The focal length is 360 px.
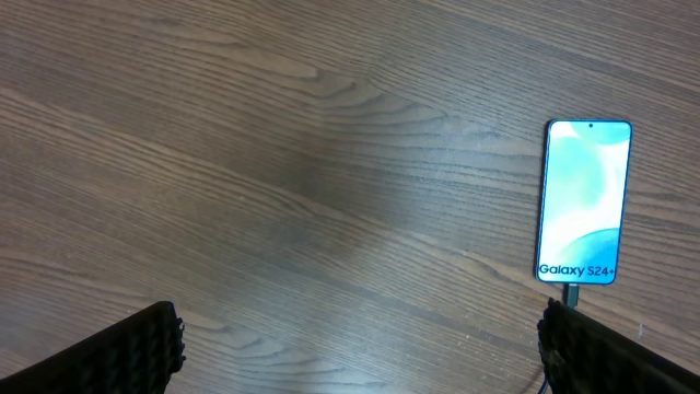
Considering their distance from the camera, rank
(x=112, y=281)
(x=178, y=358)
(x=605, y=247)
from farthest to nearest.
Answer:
(x=112, y=281) > (x=605, y=247) > (x=178, y=358)

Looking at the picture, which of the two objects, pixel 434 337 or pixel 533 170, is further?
pixel 434 337

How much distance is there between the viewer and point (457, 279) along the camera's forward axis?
0.360 metres

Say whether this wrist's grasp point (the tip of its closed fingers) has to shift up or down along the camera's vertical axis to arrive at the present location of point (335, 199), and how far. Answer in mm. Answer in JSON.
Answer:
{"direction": "up", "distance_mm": 32}

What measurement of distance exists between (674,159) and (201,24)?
473 millimetres

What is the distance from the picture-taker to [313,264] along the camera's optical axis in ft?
1.205

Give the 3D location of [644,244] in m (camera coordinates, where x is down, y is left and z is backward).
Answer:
(0.046, -0.288, -0.344)

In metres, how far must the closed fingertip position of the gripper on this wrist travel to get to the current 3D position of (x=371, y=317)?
0.291

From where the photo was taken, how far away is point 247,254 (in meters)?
0.371

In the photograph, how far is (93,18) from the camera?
0.353 m

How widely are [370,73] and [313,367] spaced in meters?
0.310

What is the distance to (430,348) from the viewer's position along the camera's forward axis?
1.215ft

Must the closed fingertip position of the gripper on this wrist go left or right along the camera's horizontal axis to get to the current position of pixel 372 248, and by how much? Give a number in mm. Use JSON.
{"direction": "right", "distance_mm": 23}

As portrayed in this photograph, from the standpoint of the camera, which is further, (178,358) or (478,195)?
(478,195)

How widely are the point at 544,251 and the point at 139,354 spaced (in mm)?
355

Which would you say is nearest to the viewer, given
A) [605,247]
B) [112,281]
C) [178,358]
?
[178,358]

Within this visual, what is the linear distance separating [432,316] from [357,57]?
270 mm

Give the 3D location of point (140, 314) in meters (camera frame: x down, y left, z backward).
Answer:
(0.027, 0.049, -0.082)

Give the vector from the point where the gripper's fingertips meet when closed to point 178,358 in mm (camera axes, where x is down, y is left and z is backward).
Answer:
(10, 46, -1)

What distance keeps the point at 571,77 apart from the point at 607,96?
1.53 inches

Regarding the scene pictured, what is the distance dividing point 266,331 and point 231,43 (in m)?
0.297

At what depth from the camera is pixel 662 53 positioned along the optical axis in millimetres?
324

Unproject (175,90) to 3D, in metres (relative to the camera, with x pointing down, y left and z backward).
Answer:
(-0.108, 0.176, -0.356)

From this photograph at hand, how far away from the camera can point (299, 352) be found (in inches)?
14.96

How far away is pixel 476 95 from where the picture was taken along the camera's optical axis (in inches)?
13.33

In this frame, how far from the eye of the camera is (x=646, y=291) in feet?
1.146
